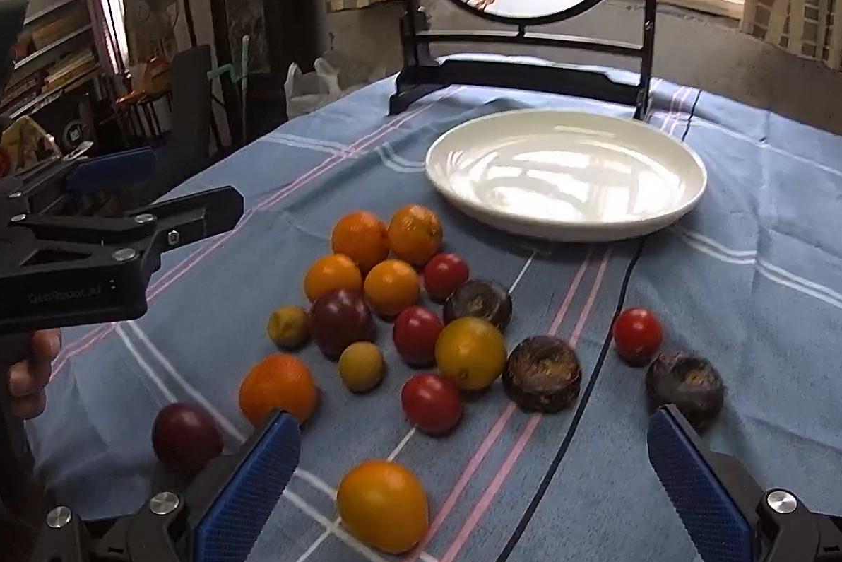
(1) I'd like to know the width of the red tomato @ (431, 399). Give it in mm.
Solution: 29 millimeters.
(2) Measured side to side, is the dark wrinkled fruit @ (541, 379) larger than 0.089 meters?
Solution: No.
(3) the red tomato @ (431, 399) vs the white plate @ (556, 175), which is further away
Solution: The white plate.
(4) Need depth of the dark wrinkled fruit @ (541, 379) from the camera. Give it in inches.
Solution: 8.4 inches.
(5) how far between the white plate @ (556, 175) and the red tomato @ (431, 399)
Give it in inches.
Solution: 10.6 inches.
